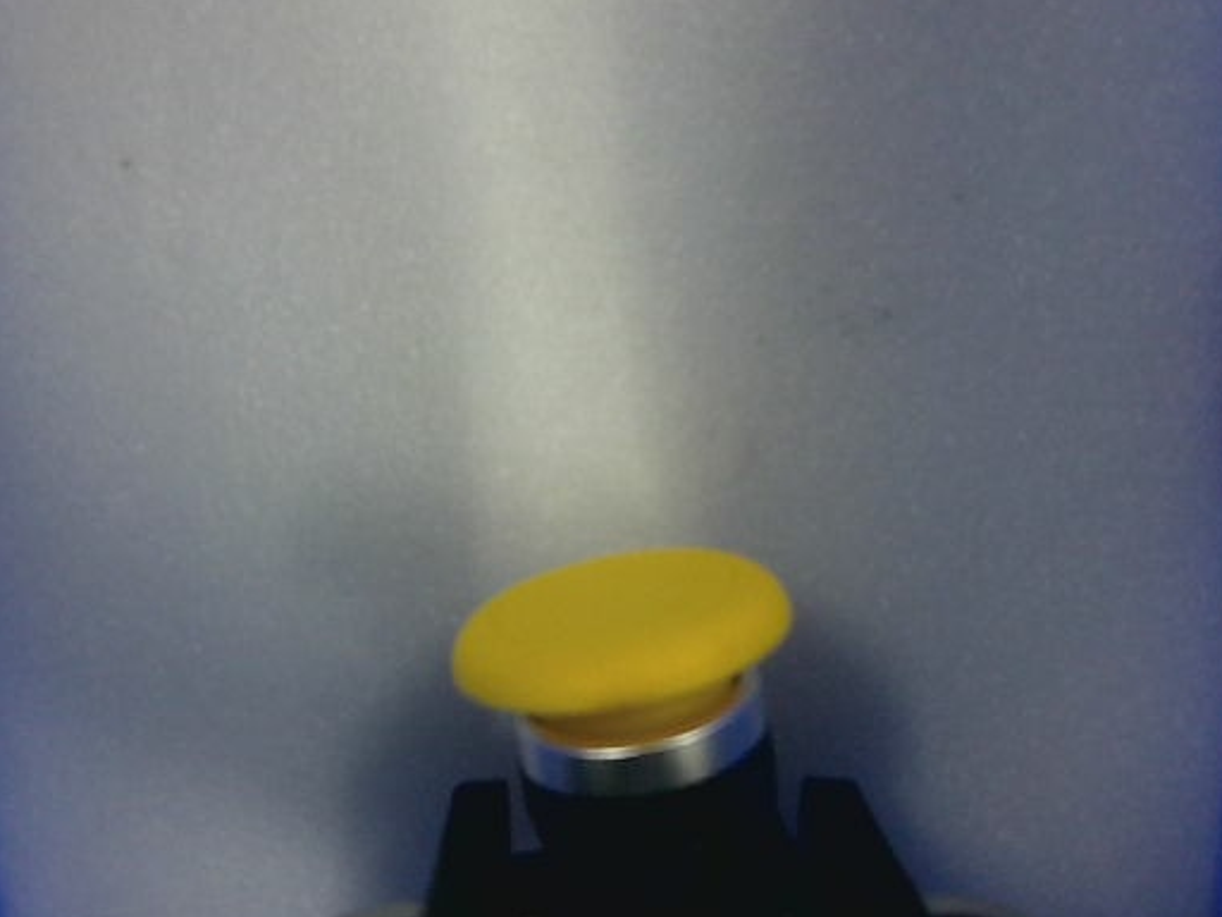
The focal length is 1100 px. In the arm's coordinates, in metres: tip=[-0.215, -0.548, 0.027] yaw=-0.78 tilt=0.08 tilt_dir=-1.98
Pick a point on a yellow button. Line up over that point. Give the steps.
Yellow button: at (624, 645)
Going straight down, the gripper lands at: (656, 856)
Offset right in the image ≈ -0.006 m
Offset up in the image ≈ 0.043 m
Image right, in the arm's axes = (cos(yaw), sin(yaw)) = (cos(-0.78), sin(-0.78)) = (0.711, -0.703)
Image up, in the arm's axes = (-sin(yaw), cos(yaw)) = (0.703, 0.711)
Move = offset right * image right + offset up * image up = -0.006 * (0.711, -0.703) + 0.043 * (0.703, 0.711) = (0.026, 0.035) m
Goal = tip + move = (-0.215, -0.548) + (0.026, 0.035) = (-0.189, -0.513) m
Distance to move = sqrt(0.026^2 + 0.035^2) = 0.044 m
Already lined up (within 0.02 m)? 0.044 >= 0.02, so no
